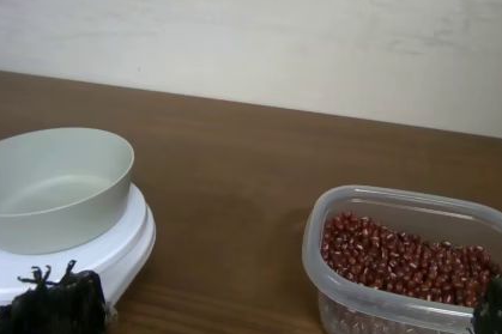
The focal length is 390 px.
1. Need to know: does aligning with the scale at pixel x=109, y=254 require a leftward move of the jaws? Reply YES or NO.
YES
2. How far in the gripper's pointing direction does the scale at pixel x=109, y=254 lie beyond the fingertips in cm?
approx. 15.1 cm
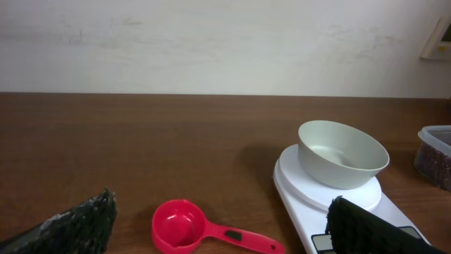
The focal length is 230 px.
3. Need to know: does aligning with the scale at pixel x=303, y=201 require a leftward move of the jaws? Reply YES or NO.
NO
4. How far in the gripper's pointing direction does the scoop at pixel x=184, y=226 lie beyond the fingertips in cm?
approx. 11.7 cm
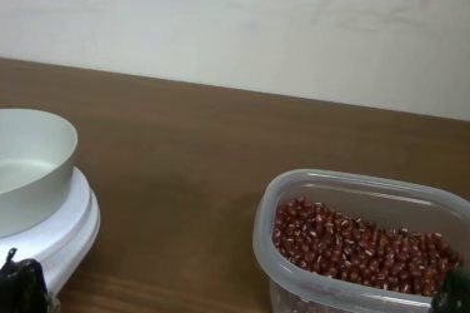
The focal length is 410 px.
5. Need to know: does aligning with the tub at pixel x=375, y=256 require a leftward move of the jaws? Reply YES or NO.
NO
6. How far in the gripper's pointing direction does the tub at pixel x=375, y=256 lie beyond the fingertips in cm?
approx. 14.8 cm
